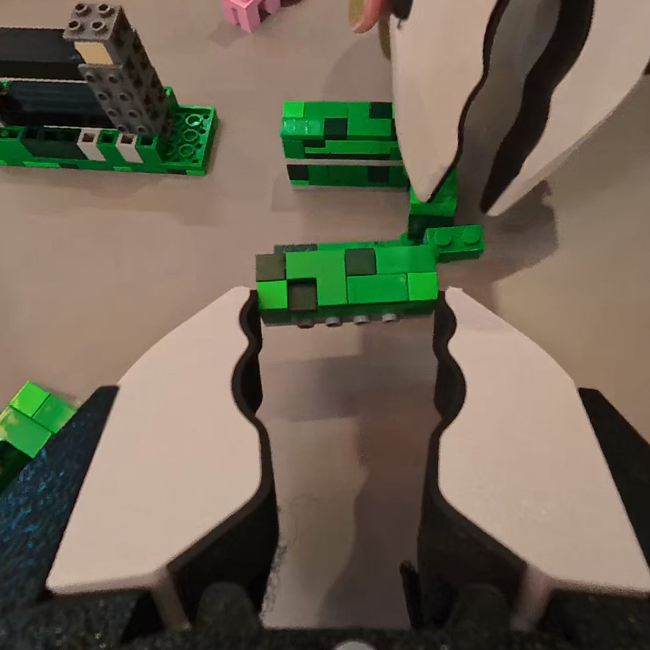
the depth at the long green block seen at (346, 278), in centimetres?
13.2 centimetres

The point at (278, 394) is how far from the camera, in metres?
0.178 metres

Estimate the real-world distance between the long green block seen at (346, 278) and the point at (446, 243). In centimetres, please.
3.1 centimetres

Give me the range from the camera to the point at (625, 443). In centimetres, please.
7.8 centimetres

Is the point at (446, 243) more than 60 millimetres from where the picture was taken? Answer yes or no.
yes

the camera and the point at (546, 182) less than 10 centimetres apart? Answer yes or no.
no

